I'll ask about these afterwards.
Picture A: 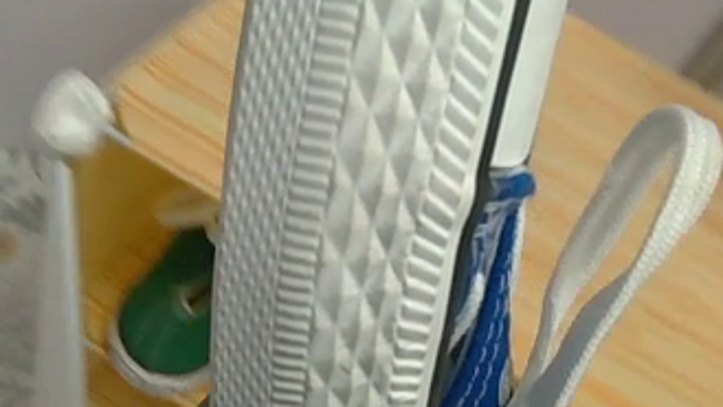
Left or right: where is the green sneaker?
Left.

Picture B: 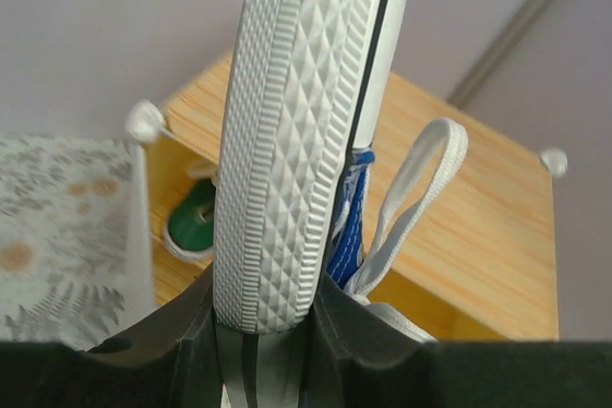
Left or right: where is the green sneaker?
Left.

